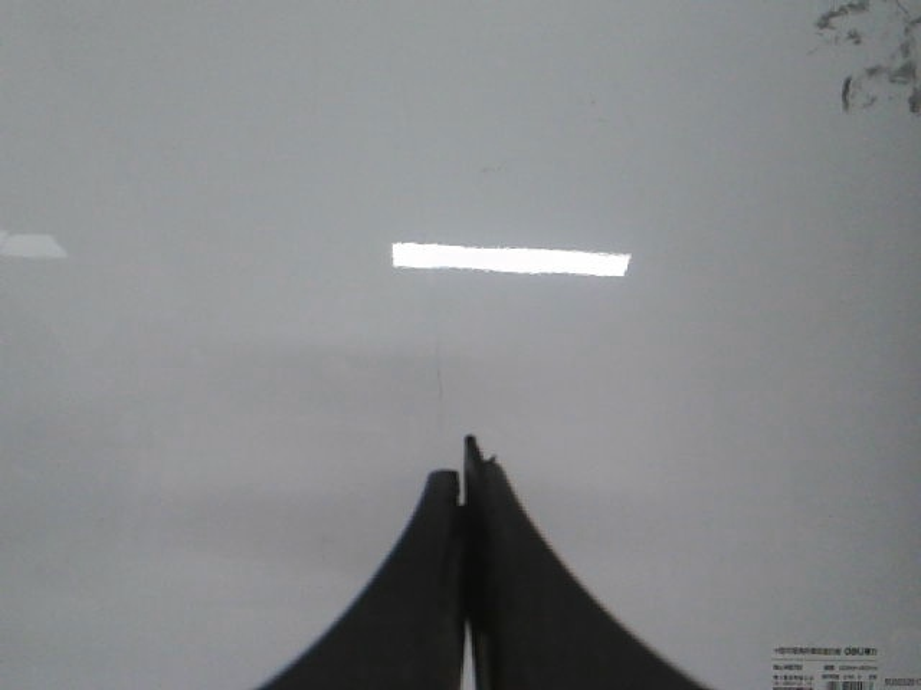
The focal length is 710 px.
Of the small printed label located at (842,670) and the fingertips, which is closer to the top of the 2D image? the fingertips
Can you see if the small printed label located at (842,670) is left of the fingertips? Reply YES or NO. NO
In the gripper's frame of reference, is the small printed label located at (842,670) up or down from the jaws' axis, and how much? 6.8 inches down
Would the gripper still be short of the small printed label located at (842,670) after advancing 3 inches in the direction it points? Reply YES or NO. YES
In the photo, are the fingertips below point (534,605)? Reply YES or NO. NO
